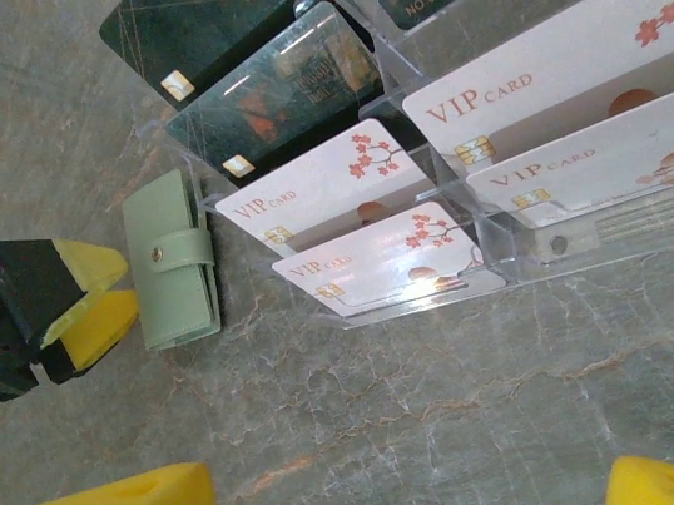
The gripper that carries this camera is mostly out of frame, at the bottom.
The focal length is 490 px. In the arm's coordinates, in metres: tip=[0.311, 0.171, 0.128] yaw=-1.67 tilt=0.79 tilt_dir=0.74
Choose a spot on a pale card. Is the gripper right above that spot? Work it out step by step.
Pale card: pixel (357, 178)
Going straight down, the gripper lands at: (586, 399)
Error right in the image ≈ -0.059 m
Error up in the image ≈ 0.081 m
Image right, in the arm's axes = (cos(yaw), sin(yaw)) = (cos(-1.67), sin(-1.67)) = (-0.099, -0.995)
Image up, in the arm's axes = (-sin(yaw), cos(yaw)) = (0.995, -0.099)
Move = error right × image right + error up × image up = -0.059 × (-0.099, -0.995) + 0.081 × (0.995, -0.099) = (0.086, 0.051) m
New position = tip + move = (0.311, 0.171) + (0.086, 0.051) = (0.397, 0.222) m
Length of the move = √(0.086² + 0.051²) = 0.100 m
Lined up (within 0.02 m)? 0.100 ≥ 0.02, so no
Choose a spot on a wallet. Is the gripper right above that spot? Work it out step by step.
Wallet: pixel (171, 253)
Going straight down, the gripper lands at: (586, 399)
Error right in the image ≈ -0.240 m
Error up in the image ≈ 0.071 m
Image right, in the arm's axes = (cos(yaw), sin(yaw)) = (cos(-1.67), sin(-1.67)) = (-0.099, -0.995)
Image up, in the arm's axes = (-sin(yaw), cos(yaw)) = (0.995, -0.099)
Move = error right × image right + error up × image up = -0.240 × (-0.099, -0.995) + 0.071 × (0.995, -0.099) = (0.094, 0.232) m
New position = tip + move = (0.311, 0.171) + (0.094, 0.232) = (0.405, 0.403) m
Length of the move = √(0.094² + 0.232²) = 0.250 m
Lined up (within 0.02 m)? 0.250 ≥ 0.02, so no
